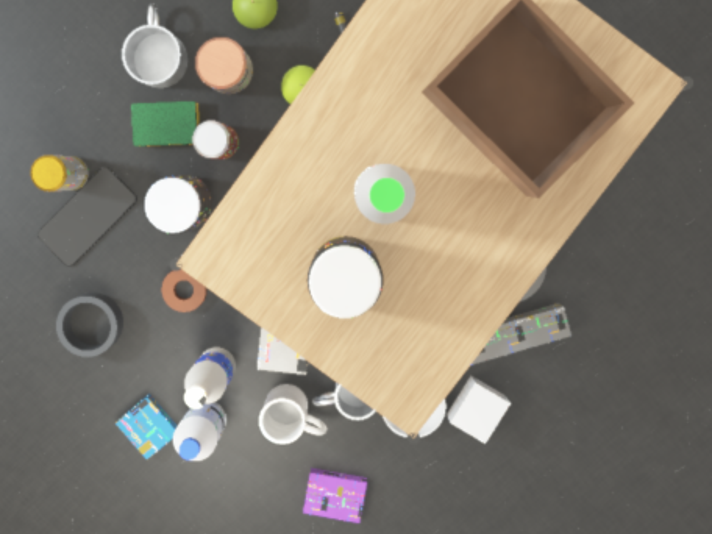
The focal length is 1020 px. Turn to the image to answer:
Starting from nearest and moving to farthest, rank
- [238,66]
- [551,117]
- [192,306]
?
[551,117] < [238,66] < [192,306]

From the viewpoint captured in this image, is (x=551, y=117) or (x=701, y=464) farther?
(x=701, y=464)

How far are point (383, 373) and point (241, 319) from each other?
1.986 feet

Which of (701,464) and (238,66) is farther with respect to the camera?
(701,464)

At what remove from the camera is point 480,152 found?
3.395 ft

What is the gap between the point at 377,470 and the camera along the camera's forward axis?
64.84 inches

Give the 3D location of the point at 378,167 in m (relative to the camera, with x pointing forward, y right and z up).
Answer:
(0.928, 0.020, 0.090)

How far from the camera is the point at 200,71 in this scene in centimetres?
147.7

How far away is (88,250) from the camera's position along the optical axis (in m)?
1.606

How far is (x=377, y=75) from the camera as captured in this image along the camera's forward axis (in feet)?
3.369

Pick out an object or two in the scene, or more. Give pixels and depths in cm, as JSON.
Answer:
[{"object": "sponge", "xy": [164, 124], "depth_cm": 156.0}, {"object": "can", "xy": [58, 172], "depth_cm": 146.5}, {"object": "mug", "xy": [155, 53], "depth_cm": 157.8}]

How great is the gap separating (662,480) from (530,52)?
89.4 cm

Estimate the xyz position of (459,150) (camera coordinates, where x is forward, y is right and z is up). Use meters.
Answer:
(1.035, 0.104, 0.117)

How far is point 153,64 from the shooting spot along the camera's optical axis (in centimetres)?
158.0

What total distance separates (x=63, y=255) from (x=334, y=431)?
1.692ft

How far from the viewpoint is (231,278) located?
104.5cm

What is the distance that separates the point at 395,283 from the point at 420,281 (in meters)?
0.025

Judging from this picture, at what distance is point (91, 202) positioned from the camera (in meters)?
1.595
